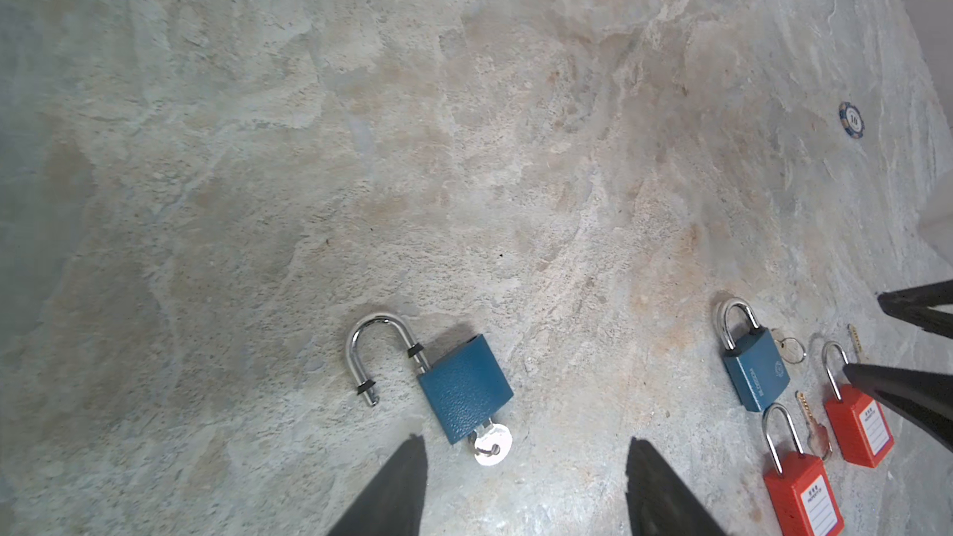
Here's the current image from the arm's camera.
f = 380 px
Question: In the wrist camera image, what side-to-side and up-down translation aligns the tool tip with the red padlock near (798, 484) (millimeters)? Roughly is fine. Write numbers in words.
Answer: One hundred eighty-four millimetres to the right / one hundred sixty-three millimetres down

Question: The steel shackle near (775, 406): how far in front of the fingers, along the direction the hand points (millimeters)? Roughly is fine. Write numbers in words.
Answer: One hundred thirty-three millimetres

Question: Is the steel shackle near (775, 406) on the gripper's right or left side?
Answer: Right

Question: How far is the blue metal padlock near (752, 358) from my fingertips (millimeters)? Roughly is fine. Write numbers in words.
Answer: Two hundred thirty-seven millimetres

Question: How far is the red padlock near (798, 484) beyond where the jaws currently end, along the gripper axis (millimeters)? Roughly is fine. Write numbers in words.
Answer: Ninety-five millimetres

